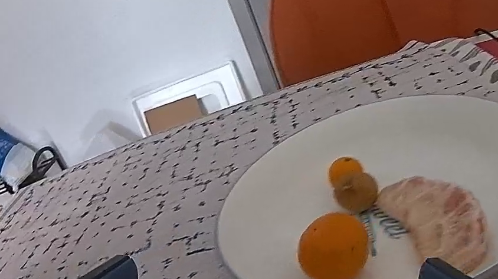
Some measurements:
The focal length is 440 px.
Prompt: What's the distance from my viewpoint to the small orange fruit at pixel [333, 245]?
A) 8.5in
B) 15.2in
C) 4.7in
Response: A) 8.5in

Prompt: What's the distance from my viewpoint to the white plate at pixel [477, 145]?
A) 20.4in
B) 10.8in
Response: B) 10.8in

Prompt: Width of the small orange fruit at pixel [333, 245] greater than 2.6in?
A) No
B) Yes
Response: A) No

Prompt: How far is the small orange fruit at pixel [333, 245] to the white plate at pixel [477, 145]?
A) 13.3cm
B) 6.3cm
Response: A) 13.3cm

